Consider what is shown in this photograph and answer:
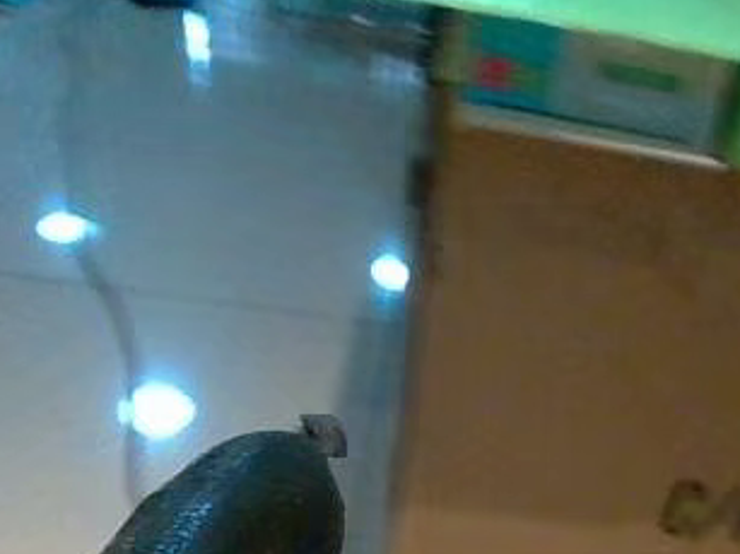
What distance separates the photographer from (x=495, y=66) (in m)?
0.463

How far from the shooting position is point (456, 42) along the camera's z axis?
0.460 metres

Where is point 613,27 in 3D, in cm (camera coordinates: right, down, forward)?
(10.9, -11.1, 43.8)

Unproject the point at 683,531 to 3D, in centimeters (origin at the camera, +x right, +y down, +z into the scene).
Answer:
(23.1, 18.9, 68.6)

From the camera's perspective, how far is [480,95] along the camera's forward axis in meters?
0.478

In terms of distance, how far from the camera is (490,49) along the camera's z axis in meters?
0.457

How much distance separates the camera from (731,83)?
1.438ft

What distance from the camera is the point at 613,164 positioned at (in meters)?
0.533

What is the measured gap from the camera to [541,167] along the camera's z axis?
1.780 ft

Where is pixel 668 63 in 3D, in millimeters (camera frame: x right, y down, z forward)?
(135, -97, 438)

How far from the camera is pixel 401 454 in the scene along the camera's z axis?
27.08 inches

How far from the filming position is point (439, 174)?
1.838 ft
